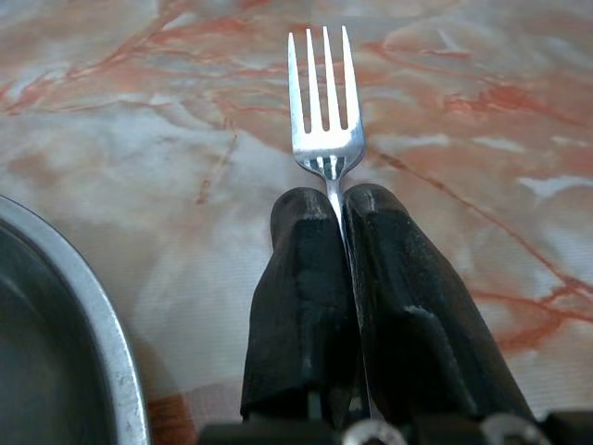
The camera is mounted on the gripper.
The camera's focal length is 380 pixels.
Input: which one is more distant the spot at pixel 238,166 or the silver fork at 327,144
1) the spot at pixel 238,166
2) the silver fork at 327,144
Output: 1)
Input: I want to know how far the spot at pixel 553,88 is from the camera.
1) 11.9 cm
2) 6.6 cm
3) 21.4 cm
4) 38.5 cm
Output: 3)
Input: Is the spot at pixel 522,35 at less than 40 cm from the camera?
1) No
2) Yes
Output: 2)
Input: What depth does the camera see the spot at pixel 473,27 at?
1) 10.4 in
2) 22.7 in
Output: 1)
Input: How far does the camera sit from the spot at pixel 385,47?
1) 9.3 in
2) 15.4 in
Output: 1)
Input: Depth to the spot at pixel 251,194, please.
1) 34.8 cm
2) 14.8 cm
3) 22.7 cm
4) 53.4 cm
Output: 2)
